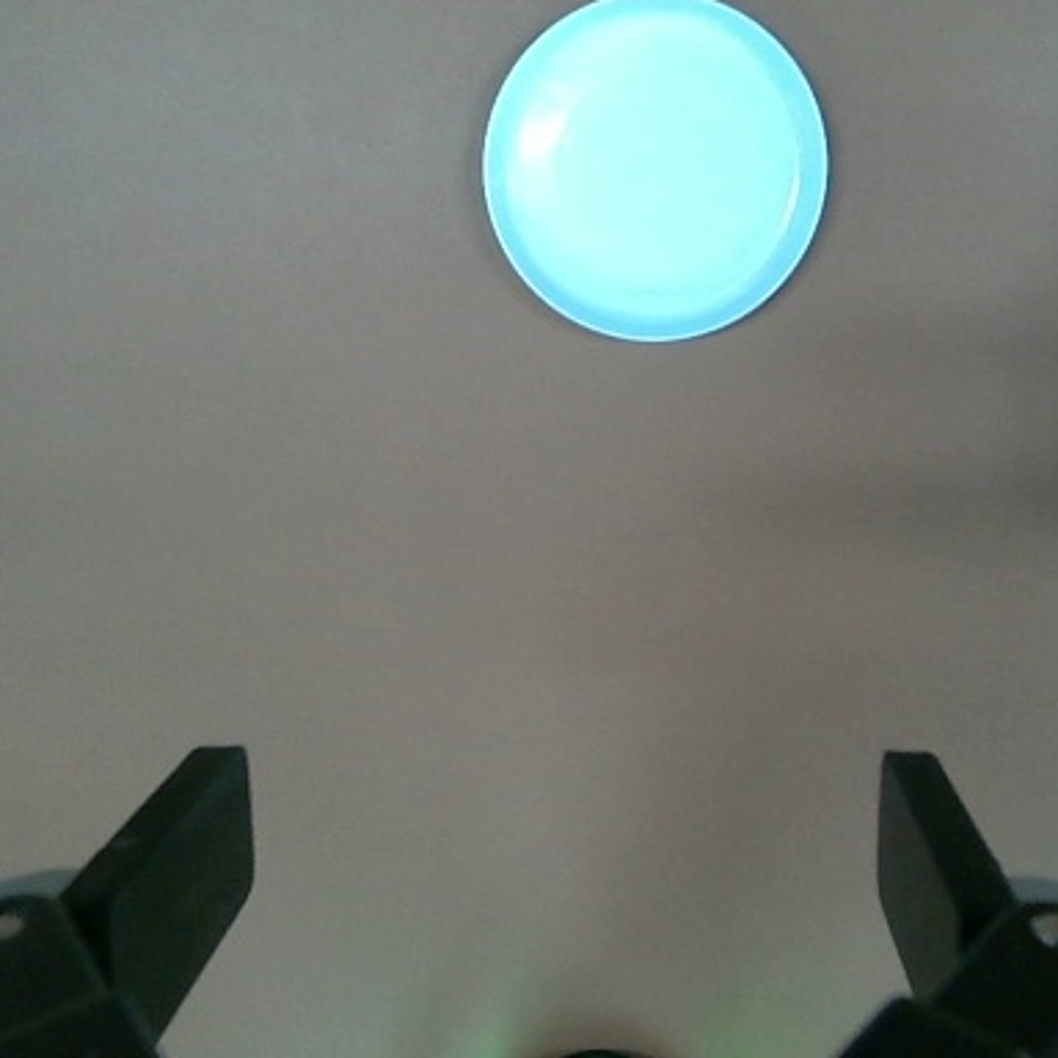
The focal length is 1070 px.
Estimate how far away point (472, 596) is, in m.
0.638
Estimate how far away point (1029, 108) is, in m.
0.581
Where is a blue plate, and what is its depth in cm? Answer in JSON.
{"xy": [657, 161], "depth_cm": 58.2}
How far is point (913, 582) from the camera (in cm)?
63.2
